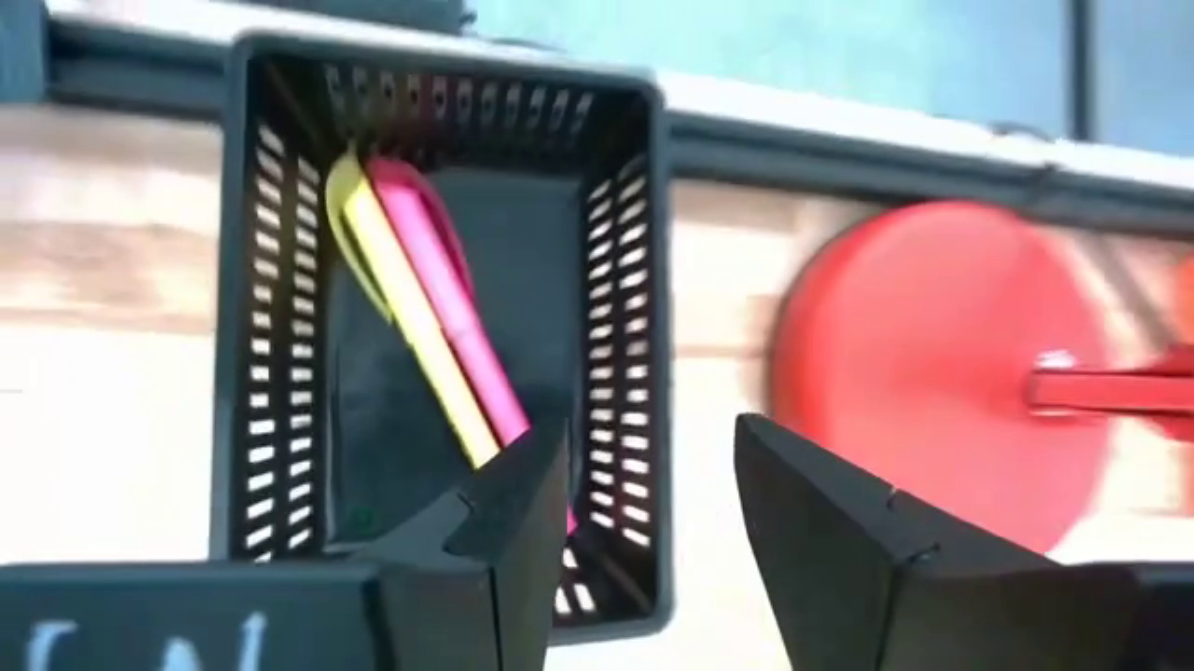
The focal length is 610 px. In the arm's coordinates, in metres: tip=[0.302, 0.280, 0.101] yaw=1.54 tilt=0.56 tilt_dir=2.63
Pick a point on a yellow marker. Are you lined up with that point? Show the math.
Yellow marker: pixel (403, 306)
Going straight down, the gripper lands at: (549, 436)
Error right in the picture ≈ -0.049 m
Error up in the picture ≈ 0.042 m
Picture right, in the arm's axes = (cos(yaw), sin(yaw)) = (cos(1.54), sin(1.54)) = (0.031, 1.000)
Picture up, in the arm's axes = (-sin(yaw), cos(yaw)) = (-1.000, 0.031)
Move = error right * picture right + error up * picture up = -0.049 * (0.031, 1.000) + 0.042 * (-1.000, 0.031) = (-0.044, -0.048) m
Goal = tip + move = (0.302, 0.280) + (-0.044, -0.048) = (0.258, 0.232) m
Distance to move = sqrt((-0.044)^2 + (-0.048)^2) = 0.065 m
Lined up (within 0.02 m)? 0.065 >= 0.02, so no
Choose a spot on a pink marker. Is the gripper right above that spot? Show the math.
Pink marker: pixel (458, 306)
Going straight down, the gripper lands at: (549, 436)
Error right in the picture ≈ -0.032 m
Error up in the picture ≈ 0.042 m
Picture right, in the arm's axes = (cos(yaw), sin(yaw)) = (cos(1.54), sin(1.54)) = (0.031, 1.000)
Picture up, in the arm's axes = (-sin(yaw), cos(yaw)) = (-1.000, 0.031)
Move = error right * picture right + error up * picture up = -0.032 * (0.031, 1.000) + 0.042 * (-1.000, 0.031) = (-0.043, -0.031) m
Goal = tip + move = (0.302, 0.280) + (-0.043, -0.031) = (0.259, 0.249) m
Distance to move = sqrt((-0.043)^2 + (-0.031)^2) = 0.053 m
Lined up (within 0.02 m)? 0.053 >= 0.02, so no
